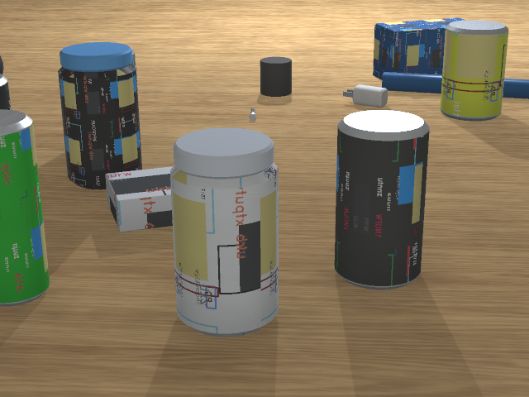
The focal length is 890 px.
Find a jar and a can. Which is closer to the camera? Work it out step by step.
Jar: at (226, 231), depth ≈ 56.4 cm
Can: at (380, 198), depth ≈ 63.1 cm
Comparison: 56.4 < 63.1
Closer: jar
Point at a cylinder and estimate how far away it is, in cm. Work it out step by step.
Position in the image: (275, 76)
Opposite edges: (276, 57), (276, 96)
Size in the image = 96 - 57 = 39 px
Real size ≈ 5.2 cm
Depth = focal length × real size / size in the image = 890 × 5.2 / 39 = 118.7 cm
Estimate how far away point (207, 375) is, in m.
0.554
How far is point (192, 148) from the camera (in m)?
0.566
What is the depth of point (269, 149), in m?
0.568
